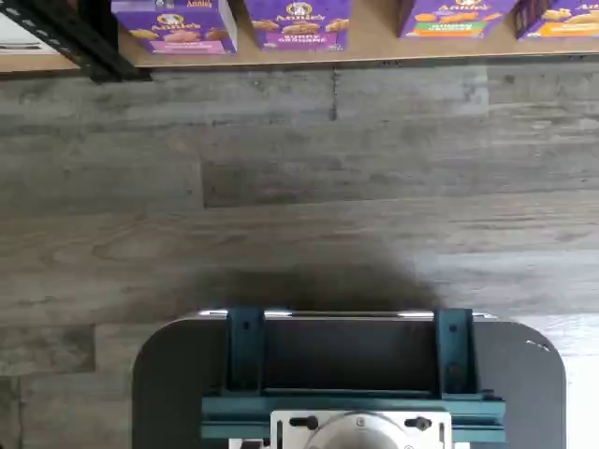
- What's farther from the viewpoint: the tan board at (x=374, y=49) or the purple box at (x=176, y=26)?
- the tan board
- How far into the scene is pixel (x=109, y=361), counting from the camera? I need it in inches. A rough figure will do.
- 39 in, roughly.
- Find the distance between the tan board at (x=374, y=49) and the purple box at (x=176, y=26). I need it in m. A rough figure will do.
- Around 0.32 m, point to point.
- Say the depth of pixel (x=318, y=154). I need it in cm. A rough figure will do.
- About 99 cm.
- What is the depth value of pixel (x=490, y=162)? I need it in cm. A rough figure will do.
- 98 cm or so.
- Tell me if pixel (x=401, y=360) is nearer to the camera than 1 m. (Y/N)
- Y.
